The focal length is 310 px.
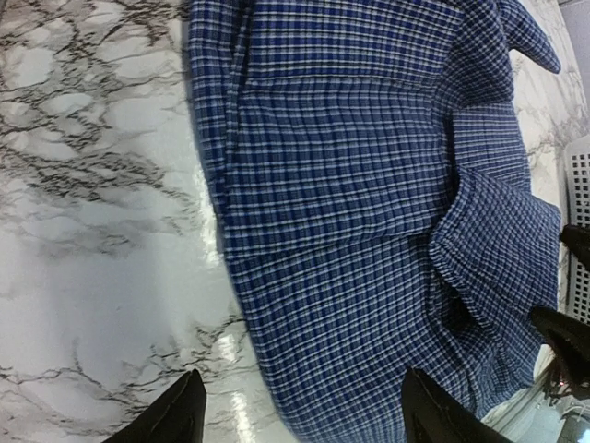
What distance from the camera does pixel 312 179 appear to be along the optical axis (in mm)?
147

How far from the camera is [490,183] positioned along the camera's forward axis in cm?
18.8

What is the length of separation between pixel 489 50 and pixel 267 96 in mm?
136

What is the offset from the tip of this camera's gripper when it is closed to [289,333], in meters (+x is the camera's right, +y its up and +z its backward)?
(-0.007, -0.001, -0.060)

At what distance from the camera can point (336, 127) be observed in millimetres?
150

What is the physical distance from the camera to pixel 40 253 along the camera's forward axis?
0.106m

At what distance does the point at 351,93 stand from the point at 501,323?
183 mm

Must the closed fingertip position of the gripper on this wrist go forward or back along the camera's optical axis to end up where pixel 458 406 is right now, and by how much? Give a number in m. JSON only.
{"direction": "back", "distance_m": 0.028}

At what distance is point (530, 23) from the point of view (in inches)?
5.98

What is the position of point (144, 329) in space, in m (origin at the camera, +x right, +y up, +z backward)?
(-0.073, -0.047, -0.128)

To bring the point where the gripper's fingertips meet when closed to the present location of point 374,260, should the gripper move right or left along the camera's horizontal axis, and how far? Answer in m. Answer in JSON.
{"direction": "right", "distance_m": 0.041}

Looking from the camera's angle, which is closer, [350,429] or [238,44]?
[238,44]

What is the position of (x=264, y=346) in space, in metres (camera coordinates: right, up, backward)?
(-0.018, -0.059, -0.147)

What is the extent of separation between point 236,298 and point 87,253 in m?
0.074

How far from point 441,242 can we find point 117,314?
18.4cm

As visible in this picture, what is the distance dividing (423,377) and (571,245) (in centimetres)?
17.8

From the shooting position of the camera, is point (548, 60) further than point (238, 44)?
Yes

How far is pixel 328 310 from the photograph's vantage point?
0.163 metres

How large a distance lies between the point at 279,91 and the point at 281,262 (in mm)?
83

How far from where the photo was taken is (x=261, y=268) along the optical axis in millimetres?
146

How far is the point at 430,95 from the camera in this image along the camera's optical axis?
0.561 feet

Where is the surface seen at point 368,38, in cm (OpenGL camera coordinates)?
(3.4, 9.5, -13.4)

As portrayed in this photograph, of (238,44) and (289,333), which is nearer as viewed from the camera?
(238,44)

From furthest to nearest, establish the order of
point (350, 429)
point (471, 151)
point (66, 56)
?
point (471, 151), point (350, 429), point (66, 56)

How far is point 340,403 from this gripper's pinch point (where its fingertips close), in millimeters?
86

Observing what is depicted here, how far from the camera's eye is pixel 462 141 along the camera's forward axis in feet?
0.617

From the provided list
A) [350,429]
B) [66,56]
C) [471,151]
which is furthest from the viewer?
[471,151]
